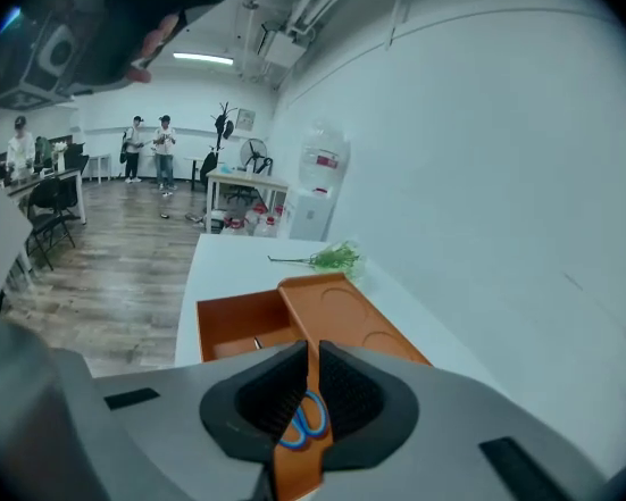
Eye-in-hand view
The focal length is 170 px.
Query: The spot at [185, 231] is how far from the spot at [356, 189], in centimetres?
Result: 200.8
Query: Compute the depth of the spot at [185, 231] in camera coordinates. Answer in centimetres.
Result: 183.8
Query: Can you tell how far the spot at [356, 189] is from the camera, in centimetres?
Result: 108.2
Query: Estimate how far from the lens the spot at [315, 261] is. Answer in centimetres.
Result: 47.8
